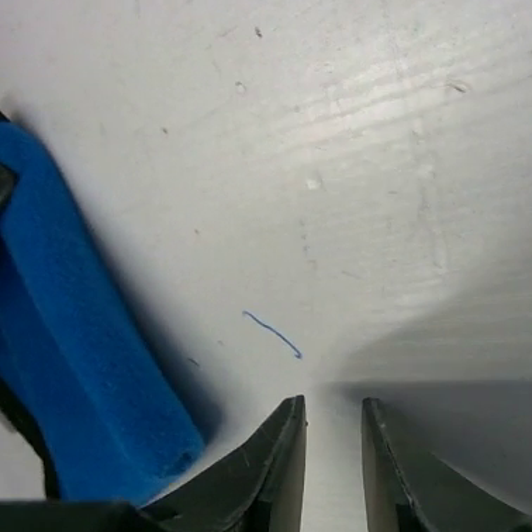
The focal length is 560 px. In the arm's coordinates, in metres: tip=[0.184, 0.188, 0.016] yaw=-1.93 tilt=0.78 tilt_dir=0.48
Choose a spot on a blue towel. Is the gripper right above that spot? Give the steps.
Blue towel: at (42, 311)
Where the gripper would land: (352, 399)
Error right in the image ≈ -0.113 m
Error up in the image ≈ 0.011 m
Image right, in the arm's axes = (cos(yaw), sin(yaw)) = (cos(-1.93), sin(-1.93)) = (-0.352, -0.936)
Image up, in the arm's axes = (-sin(yaw), cos(yaw)) = (0.936, -0.352)
Move = error right × image right + error up × image up = -0.113 × (-0.352, -0.936) + 0.011 × (0.936, -0.352) = (0.050, 0.102) m
New position = tip + move = (0.184, 0.188) + (0.050, 0.102) = (0.234, 0.290) m
Distance to move = √(0.050² + 0.102²) = 0.114 m
Lined up (within 0.02 m)? 0.114 ≥ 0.02, so no
